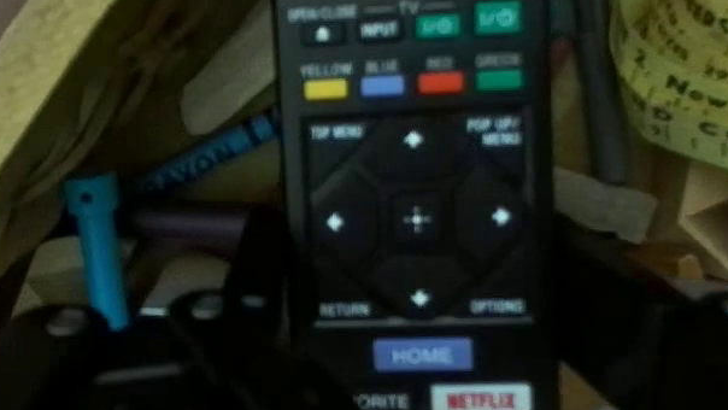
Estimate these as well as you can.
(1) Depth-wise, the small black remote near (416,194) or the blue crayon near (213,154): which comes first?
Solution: the small black remote
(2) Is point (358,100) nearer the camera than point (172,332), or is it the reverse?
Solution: point (172,332)
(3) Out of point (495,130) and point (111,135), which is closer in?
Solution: point (495,130)
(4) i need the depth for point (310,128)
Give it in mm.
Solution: 154mm
